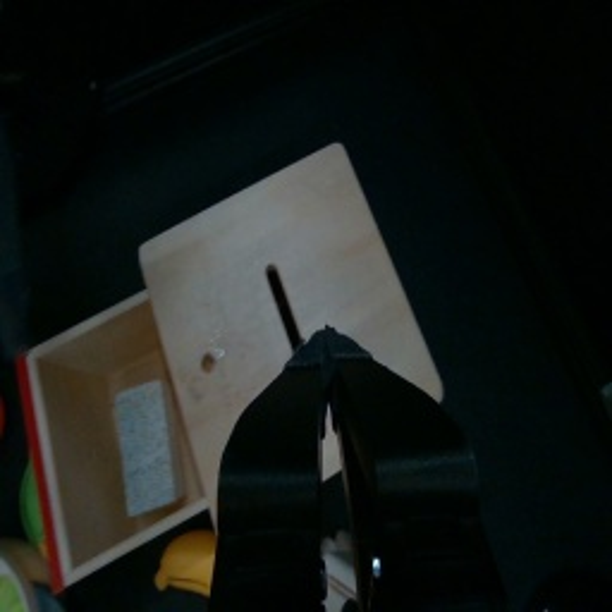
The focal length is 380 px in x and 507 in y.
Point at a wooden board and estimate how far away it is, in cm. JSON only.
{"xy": [311, 221], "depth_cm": 25.1}
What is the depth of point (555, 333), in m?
0.359
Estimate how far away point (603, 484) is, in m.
0.328
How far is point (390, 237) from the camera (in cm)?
37.7
